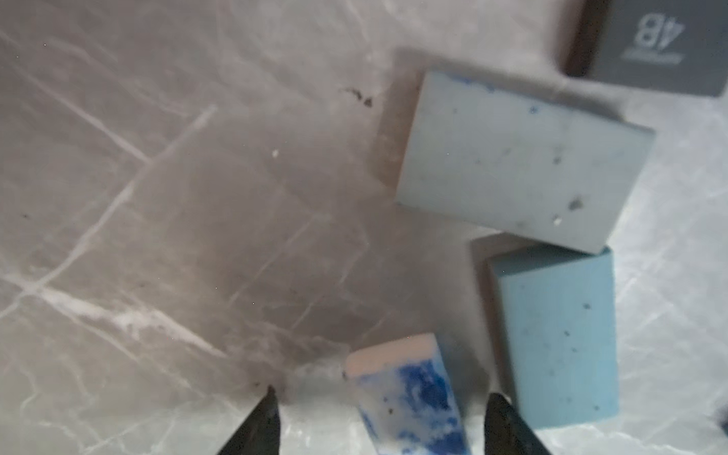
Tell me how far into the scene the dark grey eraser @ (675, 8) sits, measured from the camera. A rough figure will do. 0.05 m.
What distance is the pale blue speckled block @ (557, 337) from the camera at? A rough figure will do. 0.08 m.
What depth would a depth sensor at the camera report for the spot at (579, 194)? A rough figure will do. 0.06 m.
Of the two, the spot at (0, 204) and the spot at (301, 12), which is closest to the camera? The spot at (301, 12).
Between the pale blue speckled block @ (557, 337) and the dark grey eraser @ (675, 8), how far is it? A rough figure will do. 0.06 m.
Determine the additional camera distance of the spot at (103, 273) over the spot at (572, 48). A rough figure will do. 0.03 m.
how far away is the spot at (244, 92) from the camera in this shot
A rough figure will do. 0.07 m.
